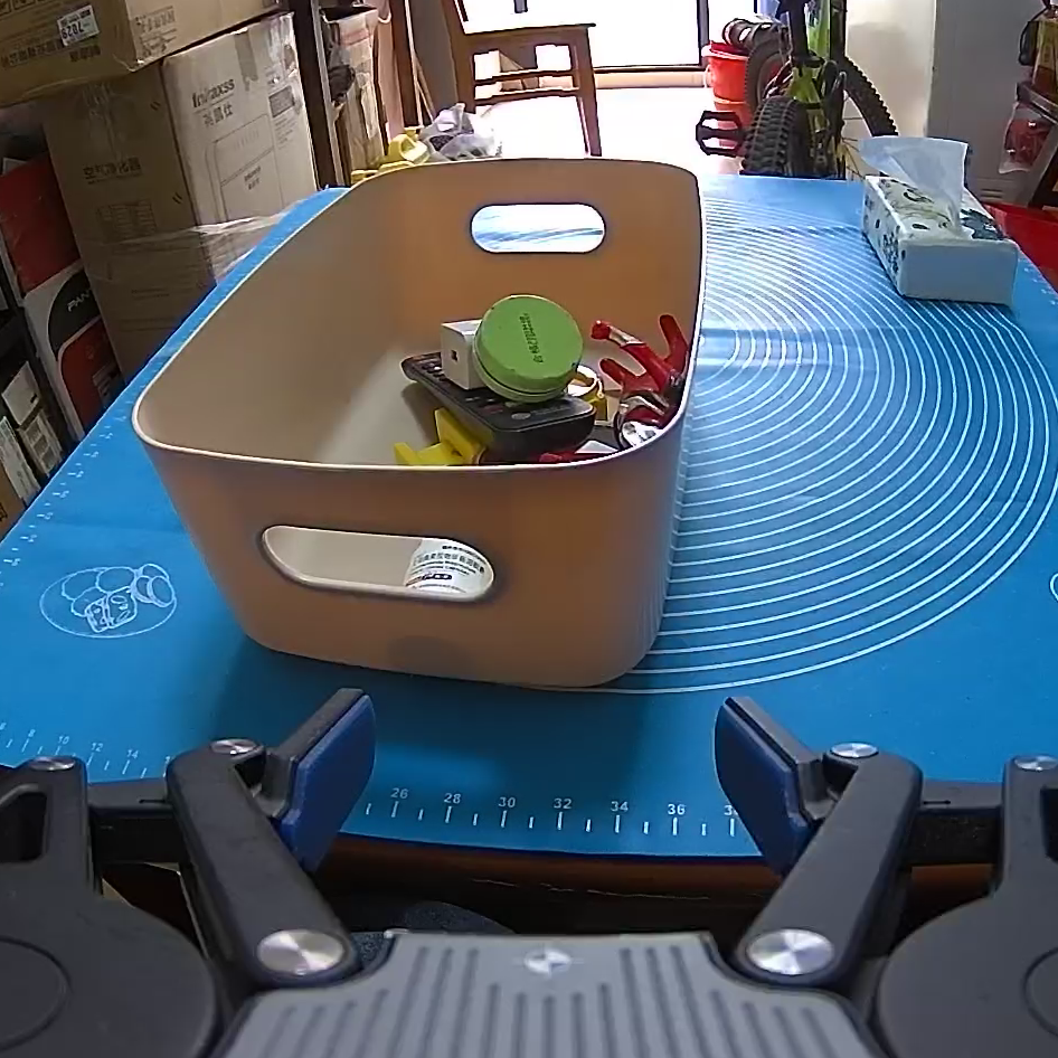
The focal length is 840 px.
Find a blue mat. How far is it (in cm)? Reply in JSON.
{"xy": [885, 474], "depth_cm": 40.9}
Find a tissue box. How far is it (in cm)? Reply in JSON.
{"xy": [937, 242], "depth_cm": 52.5}
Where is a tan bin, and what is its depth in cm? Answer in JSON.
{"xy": [426, 497], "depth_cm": 24.9}
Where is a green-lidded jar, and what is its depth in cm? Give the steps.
Location: (529, 348)
Edge pixels: (477, 330), (576, 368)
Size in pixels = √((576 − 477)² + (368 − 330)²) = 106 px
Physical size ≈ 4.8 cm
Depth = focal length × physical size ÷ size in pixels = 840 × 4.8 ÷ 106 = 38.0 cm
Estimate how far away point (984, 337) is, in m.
0.511
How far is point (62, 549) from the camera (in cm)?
41.2
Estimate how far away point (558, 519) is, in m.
0.250
